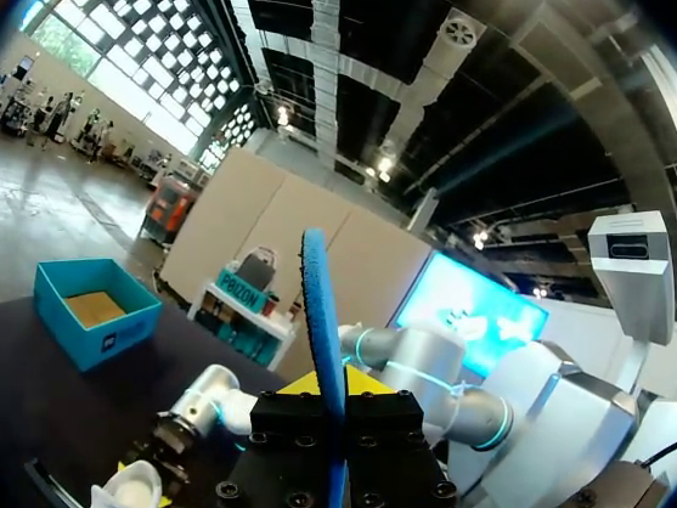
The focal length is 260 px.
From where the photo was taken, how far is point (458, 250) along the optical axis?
293.84 inches

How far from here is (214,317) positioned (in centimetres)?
177.3

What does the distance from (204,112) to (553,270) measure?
11.534m

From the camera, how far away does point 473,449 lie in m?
0.373

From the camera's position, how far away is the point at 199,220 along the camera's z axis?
2559 mm

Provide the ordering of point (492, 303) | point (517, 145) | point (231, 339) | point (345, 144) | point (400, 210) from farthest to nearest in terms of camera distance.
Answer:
point (400, 210) > point (345, 144) > point (517, 145) > point (231, 339) > point (492, 303)

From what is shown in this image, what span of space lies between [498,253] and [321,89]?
256.26 inches

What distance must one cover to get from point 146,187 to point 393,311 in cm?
789.1

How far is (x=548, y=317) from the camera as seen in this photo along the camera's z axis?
1336 millimetres

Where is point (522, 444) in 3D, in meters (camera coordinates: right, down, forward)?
(0.336, 0.338, 0.276)

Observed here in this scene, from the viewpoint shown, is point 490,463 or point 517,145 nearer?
point 490,463

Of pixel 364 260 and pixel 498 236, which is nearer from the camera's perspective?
pixel 364 260

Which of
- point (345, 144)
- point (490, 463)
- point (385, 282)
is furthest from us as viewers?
point (345, 144)

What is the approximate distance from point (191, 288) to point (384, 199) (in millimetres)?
6523

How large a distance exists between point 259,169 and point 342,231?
3.757ft

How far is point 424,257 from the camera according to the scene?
2174 mm

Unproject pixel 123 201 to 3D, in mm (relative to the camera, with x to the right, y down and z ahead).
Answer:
(-4873, -1291, 4235)

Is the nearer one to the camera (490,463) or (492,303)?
(490,463)

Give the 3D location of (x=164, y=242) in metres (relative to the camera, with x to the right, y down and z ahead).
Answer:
(-3.020, -0.243, 3.740)

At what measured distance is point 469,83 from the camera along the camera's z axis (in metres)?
2.998

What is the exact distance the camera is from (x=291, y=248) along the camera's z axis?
2412 millimetres

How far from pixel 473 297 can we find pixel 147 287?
2044 mm

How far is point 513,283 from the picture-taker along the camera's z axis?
6.780m
